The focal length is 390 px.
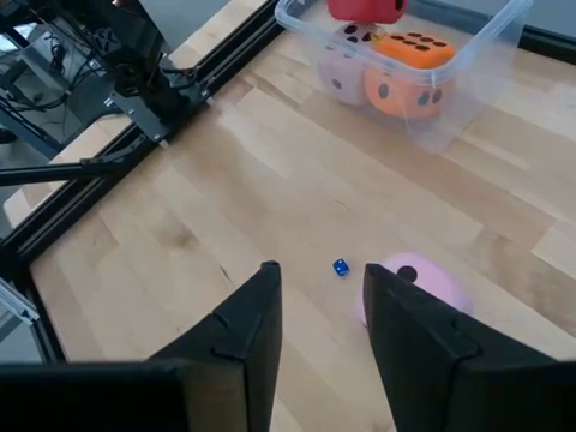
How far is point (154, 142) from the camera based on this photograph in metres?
0.645

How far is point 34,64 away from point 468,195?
278.5 centimetres

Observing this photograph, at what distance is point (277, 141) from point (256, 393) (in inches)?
20.53

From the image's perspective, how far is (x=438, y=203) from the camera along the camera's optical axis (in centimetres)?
44.1

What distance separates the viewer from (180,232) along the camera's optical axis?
1.805 ft

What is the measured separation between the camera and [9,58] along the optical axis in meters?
2.541

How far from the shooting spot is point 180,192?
586 millimetres

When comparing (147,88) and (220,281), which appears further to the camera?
(147,88)

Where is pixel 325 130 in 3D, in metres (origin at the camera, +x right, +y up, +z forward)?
(0.053, 0.121, 0.549)

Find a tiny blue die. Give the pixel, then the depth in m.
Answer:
(340, 269), 0.438 m

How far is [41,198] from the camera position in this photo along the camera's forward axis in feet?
2.252

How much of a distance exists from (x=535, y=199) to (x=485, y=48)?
16.7cm

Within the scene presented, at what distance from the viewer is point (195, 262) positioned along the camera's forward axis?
1.697ft

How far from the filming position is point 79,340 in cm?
52.1

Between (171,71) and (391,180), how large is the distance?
403 mm

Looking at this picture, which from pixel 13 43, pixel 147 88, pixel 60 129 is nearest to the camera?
pixel 147 88

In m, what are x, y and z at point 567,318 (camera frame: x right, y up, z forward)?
(0.252, -0.093, 0.348)

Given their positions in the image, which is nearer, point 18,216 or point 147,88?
point 147,88
